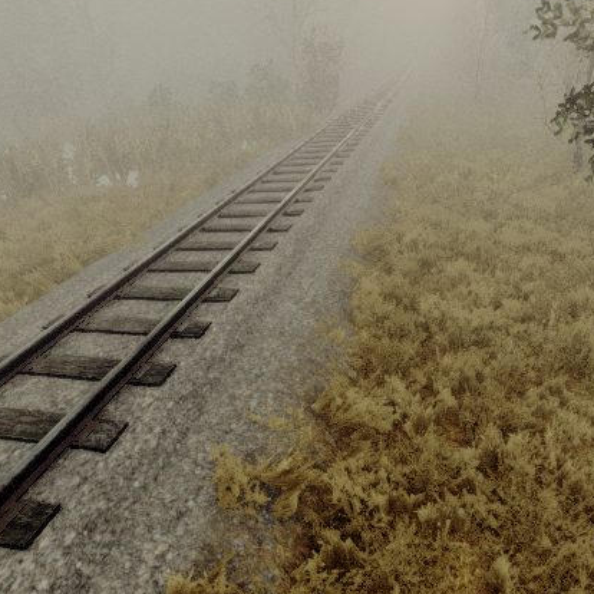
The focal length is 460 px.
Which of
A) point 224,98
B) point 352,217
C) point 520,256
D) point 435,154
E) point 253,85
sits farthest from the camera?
point 224,98

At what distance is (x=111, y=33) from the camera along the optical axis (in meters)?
34.8

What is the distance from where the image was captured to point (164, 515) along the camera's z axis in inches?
150

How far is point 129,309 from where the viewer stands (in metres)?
7.17

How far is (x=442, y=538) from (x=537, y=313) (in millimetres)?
4224

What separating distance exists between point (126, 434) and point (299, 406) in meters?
1.81

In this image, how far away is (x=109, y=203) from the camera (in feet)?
46.6

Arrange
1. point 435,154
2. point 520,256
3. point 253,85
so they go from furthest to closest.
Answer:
point 253,85, point 435,154, point 520,256

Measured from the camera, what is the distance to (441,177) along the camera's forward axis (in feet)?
41.3

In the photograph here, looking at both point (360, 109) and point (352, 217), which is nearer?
point (352, 217)

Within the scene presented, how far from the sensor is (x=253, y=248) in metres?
8.86

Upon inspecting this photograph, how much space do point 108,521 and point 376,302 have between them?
475 cm

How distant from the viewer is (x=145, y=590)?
10.6 ft

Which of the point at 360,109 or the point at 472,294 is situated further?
the point at 360,109

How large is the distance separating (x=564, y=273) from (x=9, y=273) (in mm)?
9949

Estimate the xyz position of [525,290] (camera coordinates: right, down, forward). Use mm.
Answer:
(3664, -84, 7243)

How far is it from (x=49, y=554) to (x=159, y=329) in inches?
119

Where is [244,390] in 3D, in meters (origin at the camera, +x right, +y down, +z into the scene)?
(-0.60, 1.10, 5.25)

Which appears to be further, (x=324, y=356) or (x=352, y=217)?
(x=352, y=217)

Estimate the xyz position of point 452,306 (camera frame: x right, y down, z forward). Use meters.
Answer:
(2.37, 0.16, 6.90)

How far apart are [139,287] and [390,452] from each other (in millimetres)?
4975

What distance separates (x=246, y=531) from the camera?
3680mm
